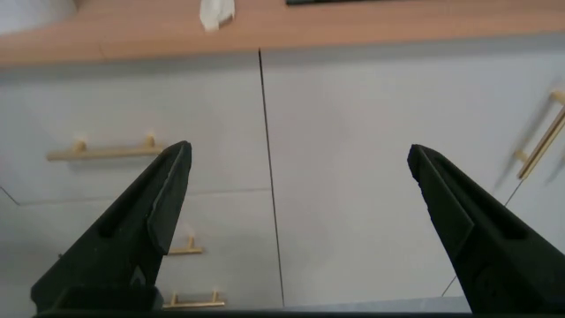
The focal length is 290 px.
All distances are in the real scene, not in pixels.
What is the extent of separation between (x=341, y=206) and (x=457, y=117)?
20.8 cm

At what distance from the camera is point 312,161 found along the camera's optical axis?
1.286ft

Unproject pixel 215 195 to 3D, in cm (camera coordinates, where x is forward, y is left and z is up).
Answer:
(43.1, 9.8, -5.4)

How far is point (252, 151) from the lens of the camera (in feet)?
1.233

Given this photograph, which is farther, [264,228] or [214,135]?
[264,228]

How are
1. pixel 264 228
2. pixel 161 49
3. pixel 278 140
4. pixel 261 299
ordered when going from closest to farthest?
pixel 161 49 → pixel 278 140 → pixel 264 228 → pixel 261 299

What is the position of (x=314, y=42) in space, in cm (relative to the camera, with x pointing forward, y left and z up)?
(27.0, -3.1, 11.0)

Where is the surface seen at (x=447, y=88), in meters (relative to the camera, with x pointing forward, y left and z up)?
(0.315, -0.183, 0.078)

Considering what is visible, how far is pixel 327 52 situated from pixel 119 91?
0.736 feet

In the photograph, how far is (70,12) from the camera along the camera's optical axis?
35.0 cm

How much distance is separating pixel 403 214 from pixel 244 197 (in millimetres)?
270

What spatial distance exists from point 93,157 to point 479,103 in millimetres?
459

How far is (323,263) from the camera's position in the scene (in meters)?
0.590

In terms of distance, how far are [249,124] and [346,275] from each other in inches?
17.67

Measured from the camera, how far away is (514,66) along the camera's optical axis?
0.302m

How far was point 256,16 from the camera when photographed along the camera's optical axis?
285mm

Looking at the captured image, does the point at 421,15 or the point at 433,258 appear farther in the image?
the point at 433,258

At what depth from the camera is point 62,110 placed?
323mm

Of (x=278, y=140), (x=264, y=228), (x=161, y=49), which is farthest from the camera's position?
(x=264, y=228)

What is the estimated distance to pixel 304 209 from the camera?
465 millimetres

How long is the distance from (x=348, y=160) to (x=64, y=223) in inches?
18.17

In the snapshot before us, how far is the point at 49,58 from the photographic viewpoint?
10.56 inches
